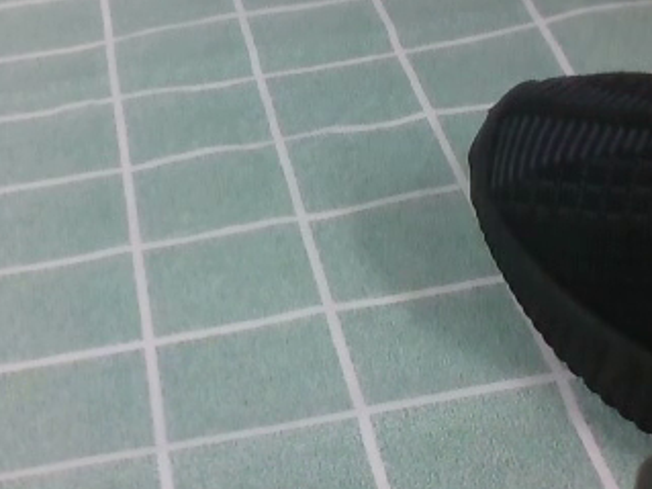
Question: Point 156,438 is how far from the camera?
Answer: Around 28.7cm.

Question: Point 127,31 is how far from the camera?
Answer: Around 43.5cm.

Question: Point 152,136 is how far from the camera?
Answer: Around 38.5cm.

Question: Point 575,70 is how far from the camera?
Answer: Around 39.8cm.

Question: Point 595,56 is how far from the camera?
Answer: Around 40.3cm.

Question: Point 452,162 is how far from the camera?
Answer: Around 36.4cm.

